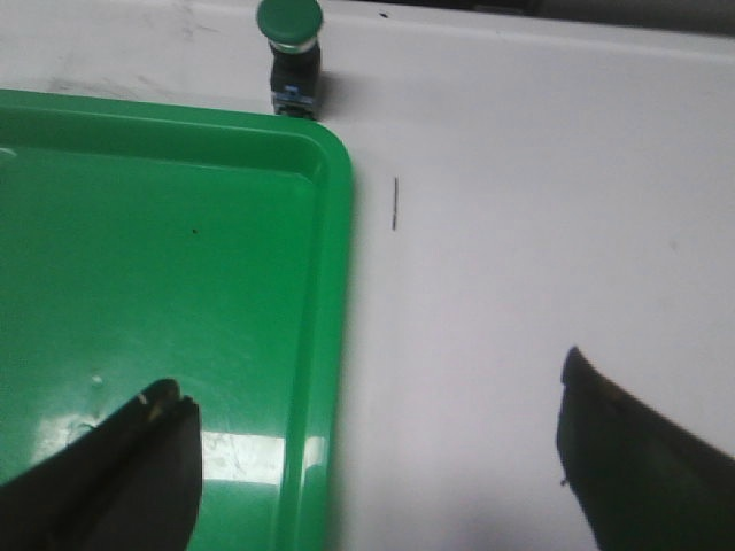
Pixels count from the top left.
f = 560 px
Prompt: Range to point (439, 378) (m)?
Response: Roughly 0.331 m from the viewpoint.

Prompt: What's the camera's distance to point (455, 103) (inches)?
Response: Roughly 16.0 in from the viewpoint.

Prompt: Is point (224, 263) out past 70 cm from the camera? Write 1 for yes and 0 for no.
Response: 0

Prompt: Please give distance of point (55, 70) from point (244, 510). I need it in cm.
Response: Somewhere around 31.5 cm.

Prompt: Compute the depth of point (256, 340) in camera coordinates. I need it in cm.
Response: I'd say 33.0 cm.

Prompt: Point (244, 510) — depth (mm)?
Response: Depth: 295 mm.

